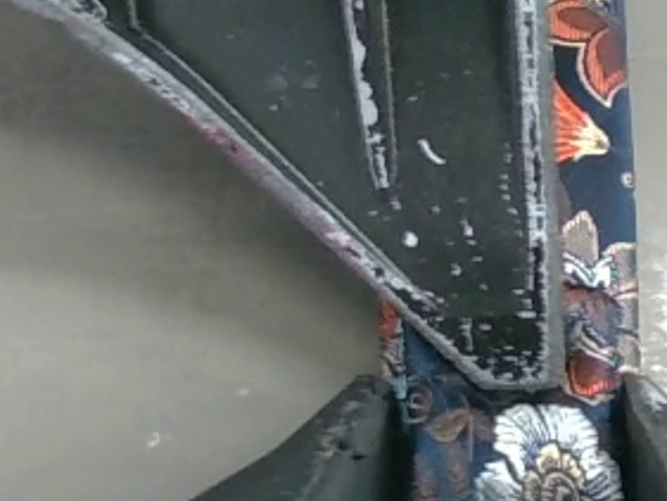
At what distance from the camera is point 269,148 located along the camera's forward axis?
12.4 centimetres

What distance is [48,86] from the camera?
0.185 metres

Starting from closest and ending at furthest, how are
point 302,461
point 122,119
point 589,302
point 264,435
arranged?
1. point 302,461
2. point 589,302
3. point 264,435
4. point 122,119

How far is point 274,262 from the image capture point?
0.165 meters

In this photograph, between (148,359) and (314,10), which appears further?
(148,359)

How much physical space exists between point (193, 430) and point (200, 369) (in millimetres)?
10

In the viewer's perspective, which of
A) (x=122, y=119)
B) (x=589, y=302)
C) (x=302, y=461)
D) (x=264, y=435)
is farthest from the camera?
(x=122, y=119)

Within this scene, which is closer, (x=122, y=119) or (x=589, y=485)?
(x=589, y=485)

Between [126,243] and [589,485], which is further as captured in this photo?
[126,243]

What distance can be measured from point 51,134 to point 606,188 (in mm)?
103

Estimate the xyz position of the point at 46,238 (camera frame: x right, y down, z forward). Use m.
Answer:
(-0.049, -0.002, 0.172)

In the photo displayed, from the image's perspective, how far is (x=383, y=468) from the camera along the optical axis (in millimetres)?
132

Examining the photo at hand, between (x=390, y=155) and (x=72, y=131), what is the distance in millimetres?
81

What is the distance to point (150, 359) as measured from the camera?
0.161 metres

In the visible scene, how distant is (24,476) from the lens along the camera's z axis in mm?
156

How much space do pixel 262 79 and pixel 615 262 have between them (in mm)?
56

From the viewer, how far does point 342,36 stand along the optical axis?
11.9cm

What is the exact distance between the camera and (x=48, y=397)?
161mm

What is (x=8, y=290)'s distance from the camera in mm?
169

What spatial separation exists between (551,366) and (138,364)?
0.072 meters

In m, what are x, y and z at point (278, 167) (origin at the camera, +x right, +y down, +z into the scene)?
(-0.007, -0.011, 0.123)

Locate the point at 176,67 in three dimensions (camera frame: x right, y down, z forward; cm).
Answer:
(-1.9, -2.3, 12.4)

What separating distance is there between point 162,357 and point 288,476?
62mm
